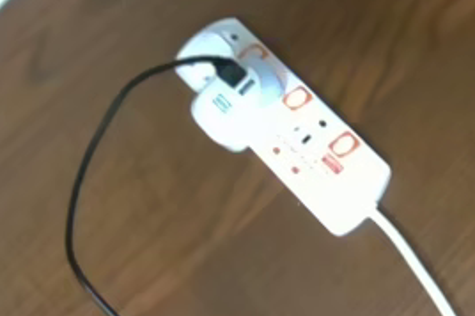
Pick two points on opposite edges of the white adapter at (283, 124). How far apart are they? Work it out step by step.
True size ≈ 6.3 cm
Edges: (257, 153), (312, 93)
Apparent size = √((312 − 257)² + (153 − 93)²) = 81 px
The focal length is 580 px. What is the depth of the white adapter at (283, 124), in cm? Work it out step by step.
Depth = focal length × true size / apparent size = 580 × 6.3 / 81 = 45.1 cm
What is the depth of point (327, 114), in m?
0.44
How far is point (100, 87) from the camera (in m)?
0.53
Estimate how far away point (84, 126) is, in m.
0.52
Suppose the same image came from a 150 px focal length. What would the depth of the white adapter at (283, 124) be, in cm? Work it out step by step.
Depth = focal length × true size / apparent size = 150 × 6.3 / 81 = 11.7 cm
